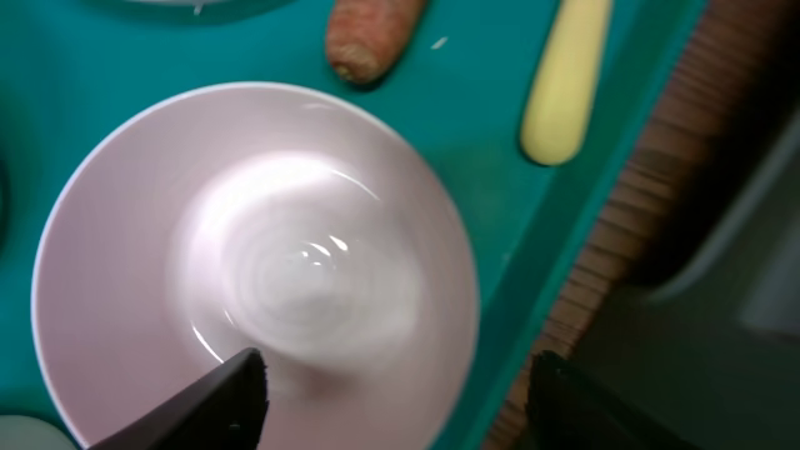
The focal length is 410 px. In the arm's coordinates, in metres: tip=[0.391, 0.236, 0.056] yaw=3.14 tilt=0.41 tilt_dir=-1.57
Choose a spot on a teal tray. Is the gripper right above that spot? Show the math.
Teal tray: pixel (101, 55)
Spot straight below the gripper: (396, 319)
Offset right in the image ≈ -0.116 m
Offset up in the image ≈ 0.099 m
Image right, in the arm's axes = (cos(yaw), sin(yaw)) = (cos(3.14), sin(3.14)) = (-1.000, 0.002)
Image up, in the arm's axes = (-sin(yaw), cos(yaw)) = (-0.002, -1.000)
Move = offset right × image right + offset up × image up = -0.116 × (-1.000, 0.002) + 0.099 × (-0.002, -1.000) = (0.116, -0.099) m
New position = tip + move = (0.391, 0.236) + (0.116, -0.099) = (0.507, 0.137) m
Distance to move = √(0.116² + (-0.099)²) = 0.153 m
Lined up (within 0.02 m)? 0.153 ≥ 0.02, so no
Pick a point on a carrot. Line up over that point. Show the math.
Carrot: pixel (370, 24)
Spot straight below the gripper: (396, 319)
Offset right in the image ≈ -0.009 m
Offset up in the image ≈ 0.097 m
Image right, in the arm's axes = (cos(yaw), sin(yaw)) = (cos(3.14), sin(3.14)) = (-1.000, 0.002)
Image up, in the arm's axes = (-sin(yaw), cos(yaw)) = (-0.002, -1.000)
Move = offset right × image right + offset up × image up = -0.009 × (-1.000, 0.002) + 0.097 × (-0.002, -1.000) = (0.009, -0.097) m
New position = tip + move = (0.391, 0.236) + (0.009, -0.097) = (0.400, 0.139) m
Distance to move = √(0.009² + (-0.097)²) = 0.097 m
Lined up to begin with (within 0.02 m)? 0.097 ≥ 0.02, so no
